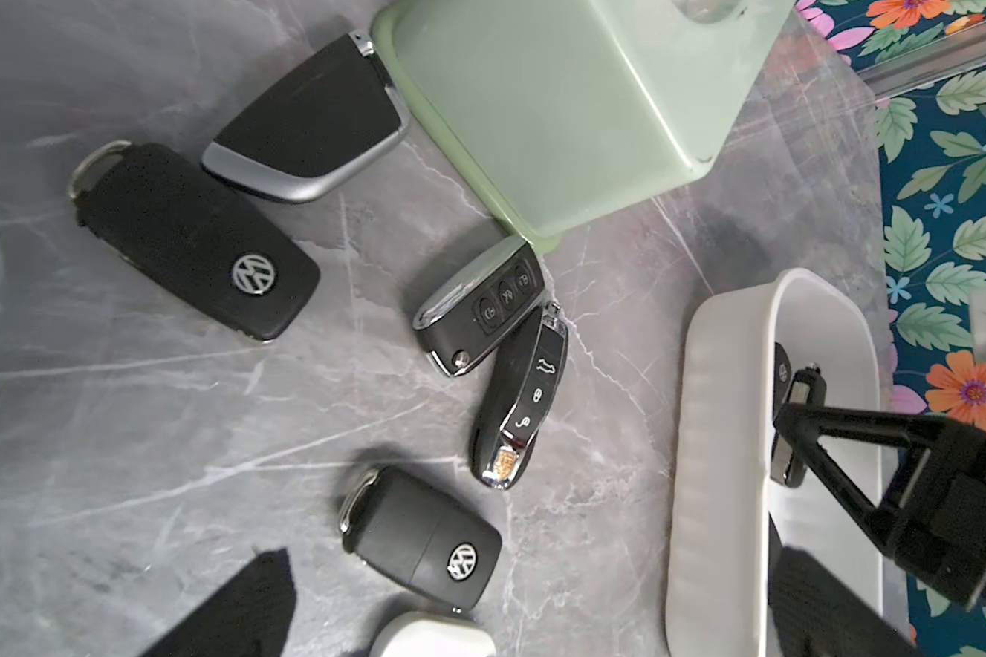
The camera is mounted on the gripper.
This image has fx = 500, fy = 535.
If you counted objects on each side of the photo's vertical midline, which side's count, left or right, would include the round silver badge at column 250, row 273? -> left
If a tag for the gripper must sit beside it facing the round silver badge, should it go on the gripper's left or right side? -> left
